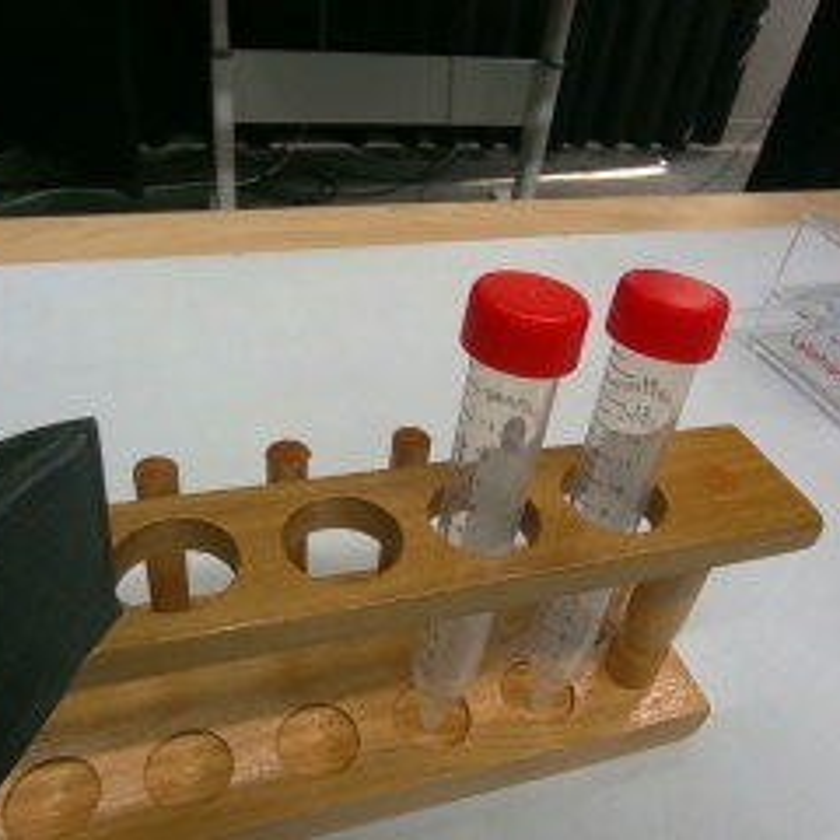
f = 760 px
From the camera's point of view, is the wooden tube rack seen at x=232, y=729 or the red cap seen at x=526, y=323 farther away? The wooden tube rack
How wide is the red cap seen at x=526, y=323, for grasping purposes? Around 0.020 meters
